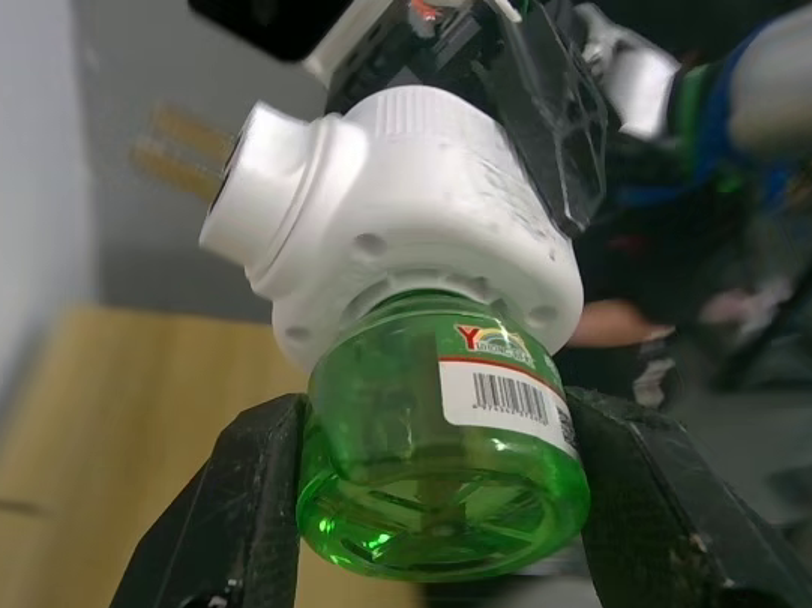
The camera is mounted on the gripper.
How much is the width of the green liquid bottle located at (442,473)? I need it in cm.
Measured across, the green liquid bottle located at (442,473) comes to 3.7 cm.

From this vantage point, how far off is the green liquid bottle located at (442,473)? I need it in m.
From where the picture was taken, the green liquid bottle located at (442,473) is about 0.073 m away.

